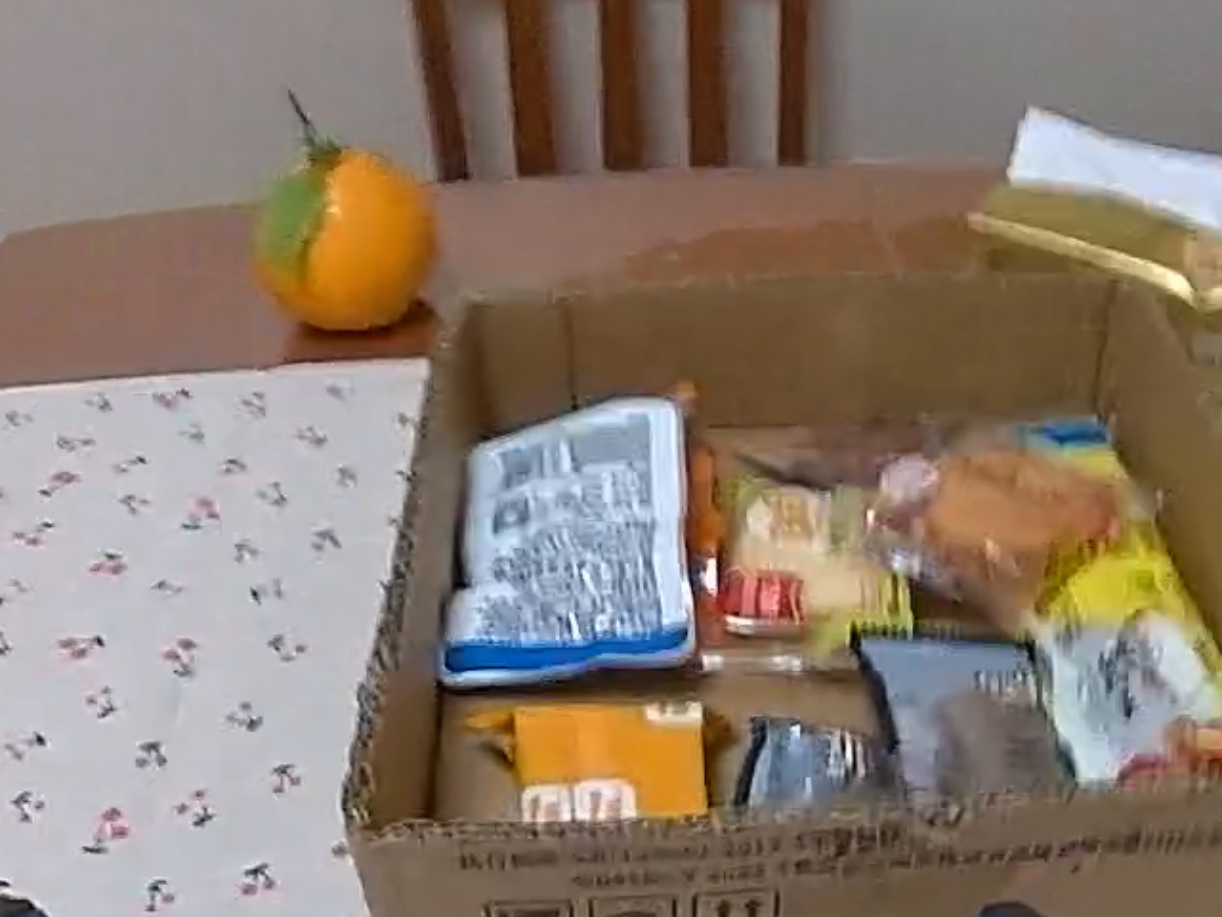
(1) Moving sideways at a steady speed, the orange located at (338, 239) would exit the picture quickest by heading which way, left or right?
Solution: left
(2) Moving sideways at a steady speed, the orange located at (338, 239) would exit the picture slowest by heading which way, left or right?
Solution: right
